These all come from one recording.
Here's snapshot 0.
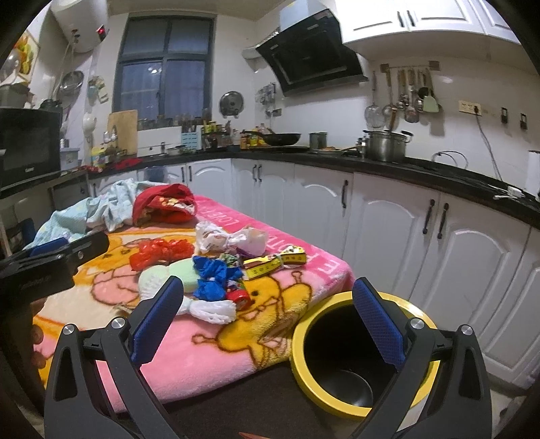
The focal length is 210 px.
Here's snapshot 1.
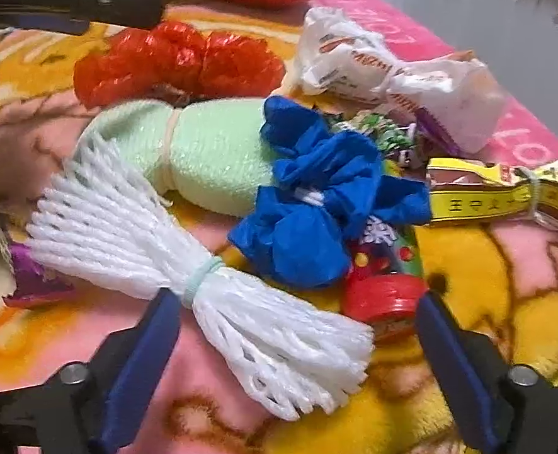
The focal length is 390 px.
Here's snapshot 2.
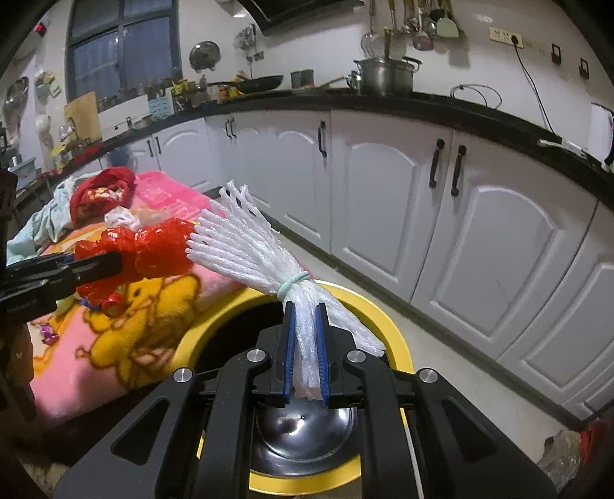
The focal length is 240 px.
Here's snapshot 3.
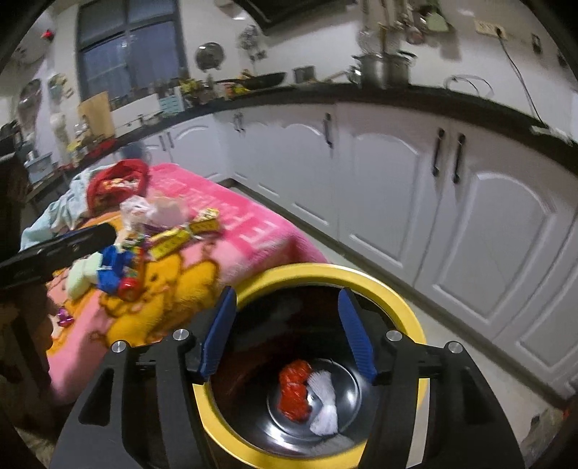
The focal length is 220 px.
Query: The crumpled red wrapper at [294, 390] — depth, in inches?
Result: 13.5
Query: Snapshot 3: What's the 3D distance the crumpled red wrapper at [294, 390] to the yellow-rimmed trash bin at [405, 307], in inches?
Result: 10.5
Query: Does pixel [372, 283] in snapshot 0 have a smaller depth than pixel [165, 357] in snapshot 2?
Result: No
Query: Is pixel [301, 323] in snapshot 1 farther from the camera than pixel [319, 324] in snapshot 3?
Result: No
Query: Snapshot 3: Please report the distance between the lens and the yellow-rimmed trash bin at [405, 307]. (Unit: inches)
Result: 9.1
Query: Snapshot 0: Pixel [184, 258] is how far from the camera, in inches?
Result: 14.4
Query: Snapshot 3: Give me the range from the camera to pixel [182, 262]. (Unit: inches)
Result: 11.0
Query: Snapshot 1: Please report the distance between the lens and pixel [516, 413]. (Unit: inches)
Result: 2.5
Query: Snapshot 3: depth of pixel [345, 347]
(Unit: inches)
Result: 14.6
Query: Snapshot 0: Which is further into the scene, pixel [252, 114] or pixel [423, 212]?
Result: pixel [252, 114]
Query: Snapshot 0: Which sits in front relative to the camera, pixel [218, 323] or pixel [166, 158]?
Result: pixel [218, 323]
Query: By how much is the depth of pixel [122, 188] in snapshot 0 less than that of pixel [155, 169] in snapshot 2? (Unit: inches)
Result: 28.2
